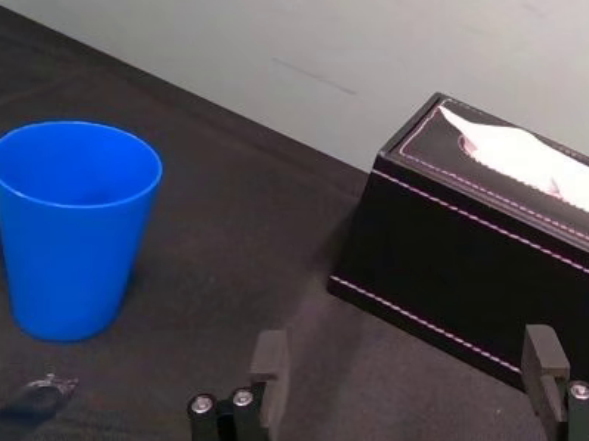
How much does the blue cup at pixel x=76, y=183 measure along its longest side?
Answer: 0.095 meters.
